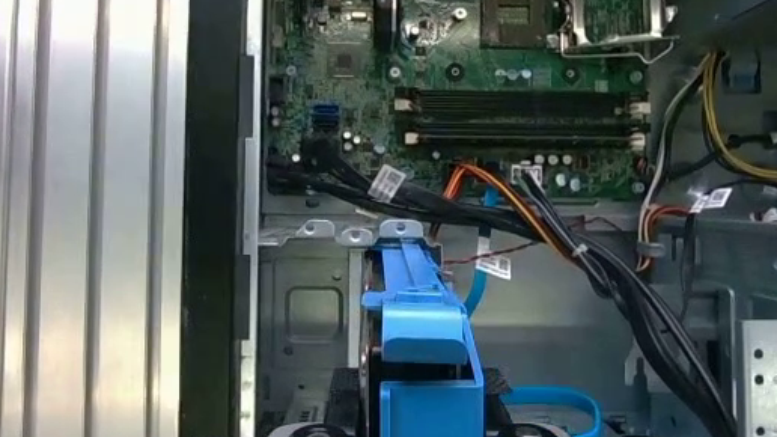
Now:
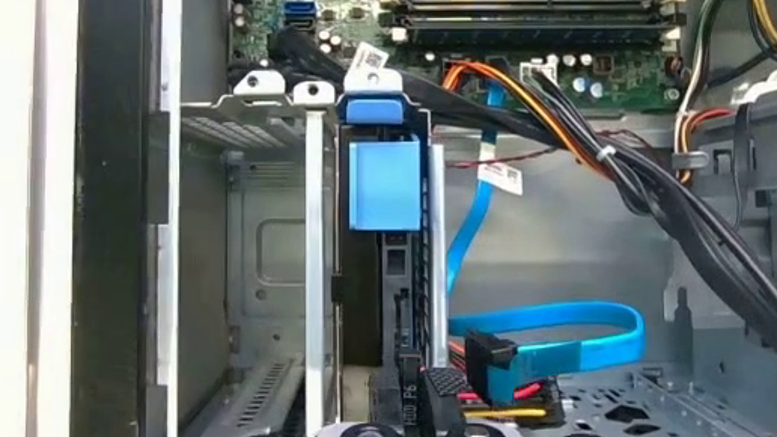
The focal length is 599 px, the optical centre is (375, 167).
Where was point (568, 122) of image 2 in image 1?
[550, 224]
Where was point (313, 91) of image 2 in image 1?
[356, 235]
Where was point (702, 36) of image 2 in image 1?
[664, 140]
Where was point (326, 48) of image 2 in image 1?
[348, 147]
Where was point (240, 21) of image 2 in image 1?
[276, 122]
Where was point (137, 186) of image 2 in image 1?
[229, 314]
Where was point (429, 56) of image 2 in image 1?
[436, 154]
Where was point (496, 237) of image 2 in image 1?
[488, 303]
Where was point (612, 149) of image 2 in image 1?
[584, 247]
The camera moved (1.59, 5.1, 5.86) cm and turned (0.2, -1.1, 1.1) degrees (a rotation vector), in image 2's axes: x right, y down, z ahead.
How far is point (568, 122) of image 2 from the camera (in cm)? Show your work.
Match in image 1: (550, 224)
Lens distortion: small
Corrected for the turn = (550, 224) rotated by (-0.2, 1.1, -1.1) degrees = (564, 223)
Parallax in y = 223 − 122 = 101 px
Pixels from centre = 223 − 167 = 56 px
Depth = (focal length × move down − pixels from centre × move ahead) / parallax = (599 × 5.1 − 56 × 5.86) / 101 = (3054.9 − 328.16) / 101 = 2726.74 / 101 = 27.0 cm
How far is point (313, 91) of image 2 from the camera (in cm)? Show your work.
Match in image 1: (356, 235)
Lens distortion: small
Corrected for the turn = (356, 235) rotated by (-0.2, 1.1, -1.1) degrees = (369, 237)
Parallax in y = 237 − 91 = 146 px
Pixels from centre = 237 − 167 = 70 px
Depth = (focal length × move down − pixels from centre × move ahead) / parallax = (599 × 5.1 − 70 × 5.86) / 146 = (3054.9 − 410.2) / 146 = 2644.7 / 146 = 18.1 cm
